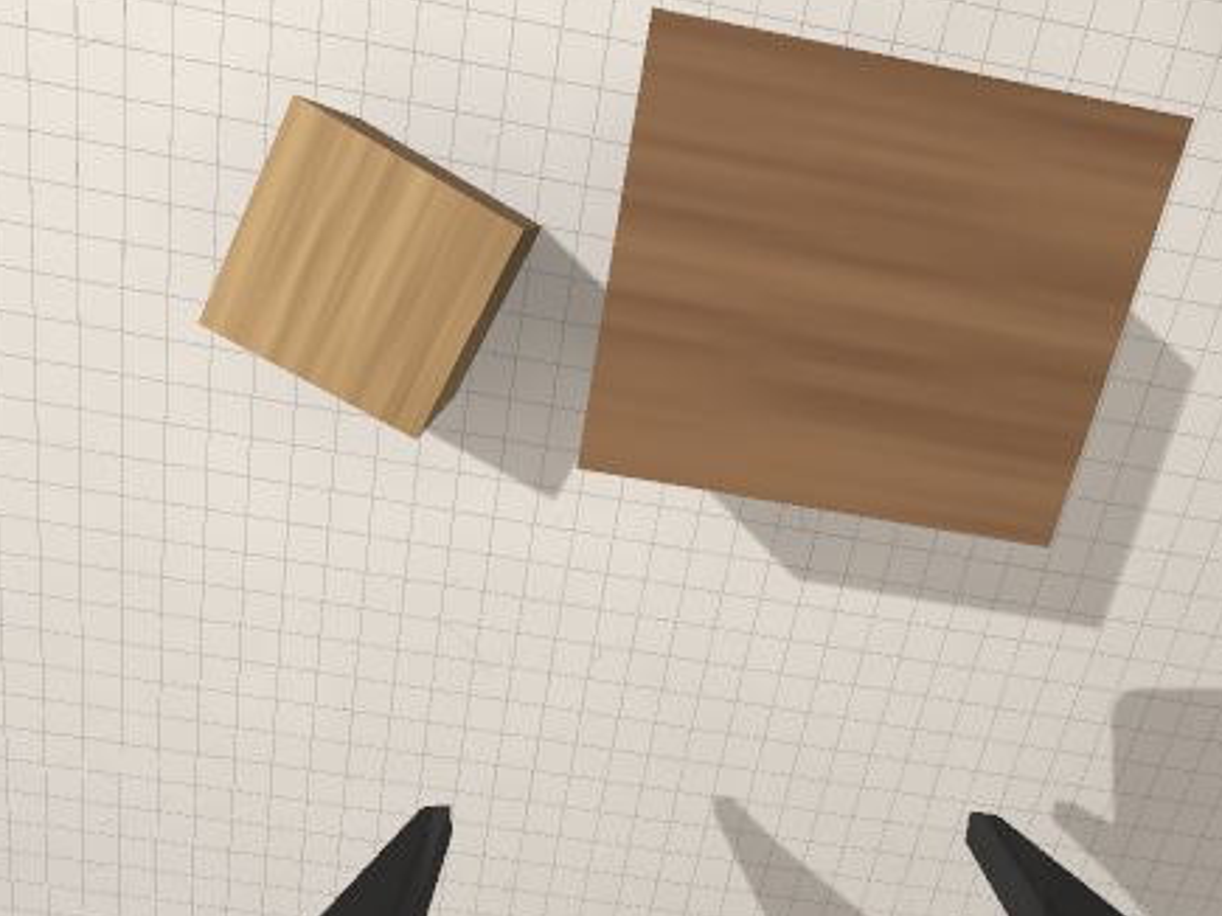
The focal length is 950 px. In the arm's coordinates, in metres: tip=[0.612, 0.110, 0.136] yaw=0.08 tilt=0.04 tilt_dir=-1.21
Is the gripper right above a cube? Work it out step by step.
Cube: at (366, 268)
Going straight down, the gripper lands at: (674, 584)
Gap right in the picture ≈ -0.062 m
Gap up in the picture ≈ 0.079 m
Picture right, in the arm's axes = (cos(yaw), sin(yaw)) = (cos(0.08), sin(0.08)) = (0.997, 0.080)
Picture up, in the arm's axes = (-sin(yaw), cos(yaw)) = (-0.080, 0.997)
Move = gap right × picture right + gap up × picture up = -0.062 × (0.997, 0.080) + 0.079 × (-0.080, 0.997) = (-0.068, 0.074) m
Goal = tip + move = (0.612, 0.110) + (-0.068, 0.074) = (0.544, 0.184) m
Length of the move = √((-0.068)² + 0.074²) = 0.100 m
Lined up (within 0.02 m)? 0.100 ≥ 0.02, so no
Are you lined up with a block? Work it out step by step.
Block: at (866, 279)
Going straight down, the gripper lands at: (674, 584)
Gap right in the picture ≈ 0.019 m
Gap up in the picture ≈ 0.082 m
Picture right, in the arm's axes = (cos(yaw), sin(yaw)) = (cos(0.08), sin(0.08)) = (0.997, 0.080)
Picture up, in the arm's axes = (-sin(yaw), cos(yaw)) = (-0.080, 0.997)
Move = gap right × picture right + gap up × picture up = 0.019 × (0.997, 0.080) + 0.082 × (-0.080, 0.997) = (0.012, 0.083) m
Goal = tip + move = (0.612, 0.110) + (0.012, 0.083) = (0.624, 0.193) m
Length of the move = √(0.012² + 0.083²) = 0.084 m
Lined up (within 0.02 m)? 0.084 ≥ 0.02, so no
